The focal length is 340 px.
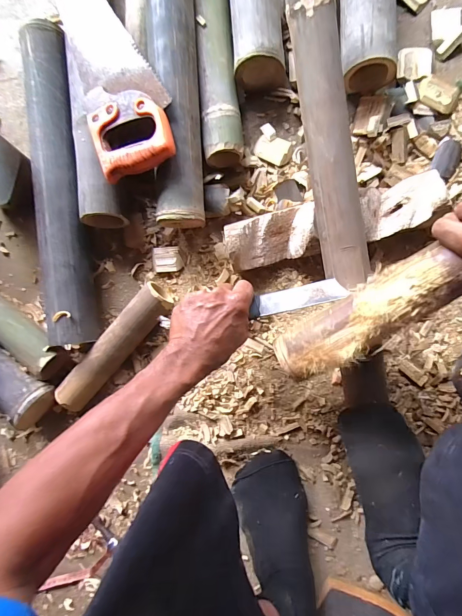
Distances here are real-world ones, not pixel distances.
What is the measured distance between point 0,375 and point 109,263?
0.24 meters

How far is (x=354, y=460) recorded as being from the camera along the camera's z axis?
42.9cm

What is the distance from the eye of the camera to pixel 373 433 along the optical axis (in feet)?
1.38

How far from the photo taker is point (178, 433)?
54.8 cm

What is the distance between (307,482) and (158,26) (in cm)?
68.7

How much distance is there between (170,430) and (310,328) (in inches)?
11.85

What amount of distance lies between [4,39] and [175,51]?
35.9 cm

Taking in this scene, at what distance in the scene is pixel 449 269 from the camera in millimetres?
333

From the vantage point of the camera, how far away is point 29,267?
23.22 inches

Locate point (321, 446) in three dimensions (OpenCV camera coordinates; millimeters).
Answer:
(136, 208, 505)

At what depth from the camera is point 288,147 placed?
20.51 inches

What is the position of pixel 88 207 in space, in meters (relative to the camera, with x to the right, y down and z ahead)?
(-0.211, -0.148, 0.500)

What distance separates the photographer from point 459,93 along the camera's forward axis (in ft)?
1.61

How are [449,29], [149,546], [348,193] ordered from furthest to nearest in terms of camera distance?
[449,29], [348,193], [149,546]

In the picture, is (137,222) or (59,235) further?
(137,222)

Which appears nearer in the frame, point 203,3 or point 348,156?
point 348,156

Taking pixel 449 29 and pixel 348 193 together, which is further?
pixel 449 29

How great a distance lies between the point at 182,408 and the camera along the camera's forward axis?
0.54 meters

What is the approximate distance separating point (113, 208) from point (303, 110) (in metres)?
0.30

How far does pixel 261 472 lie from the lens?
0.51m

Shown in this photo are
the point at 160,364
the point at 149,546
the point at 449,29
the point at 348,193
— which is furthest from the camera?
the point at 449,29

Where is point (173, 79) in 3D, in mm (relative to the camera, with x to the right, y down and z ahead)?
(-80, -314, 464)

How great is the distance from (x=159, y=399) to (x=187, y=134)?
0.36 metres
